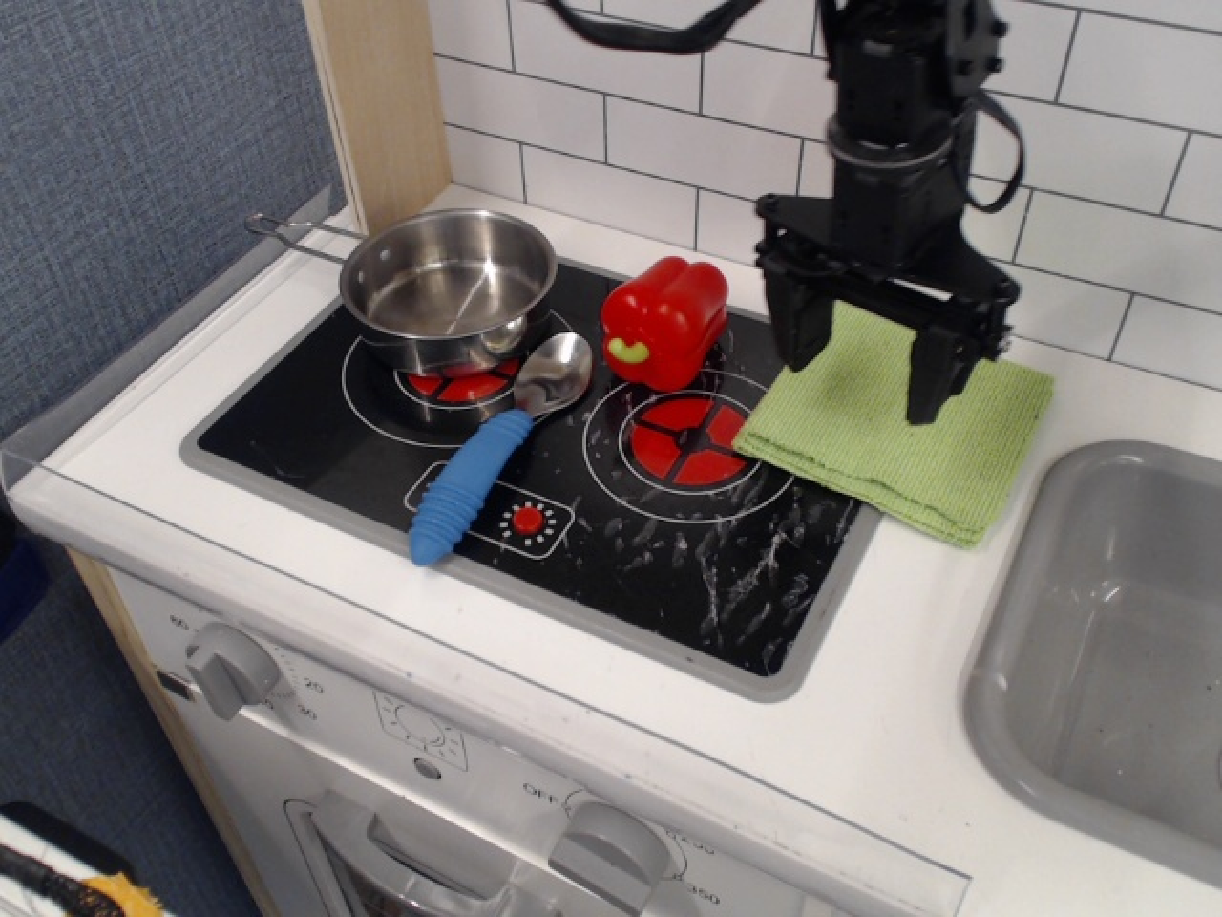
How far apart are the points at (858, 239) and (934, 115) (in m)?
0.050
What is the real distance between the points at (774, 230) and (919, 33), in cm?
10.3
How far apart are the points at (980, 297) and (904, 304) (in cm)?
3.3
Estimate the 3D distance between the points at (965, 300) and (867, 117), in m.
0.075
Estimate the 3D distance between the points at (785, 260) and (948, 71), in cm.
10.1
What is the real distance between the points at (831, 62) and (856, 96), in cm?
1.5
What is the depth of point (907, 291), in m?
0.418
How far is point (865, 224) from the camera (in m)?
0.395
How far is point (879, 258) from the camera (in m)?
0.400
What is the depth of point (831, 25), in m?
0.358
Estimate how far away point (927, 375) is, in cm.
41.4
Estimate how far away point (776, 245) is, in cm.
43.8
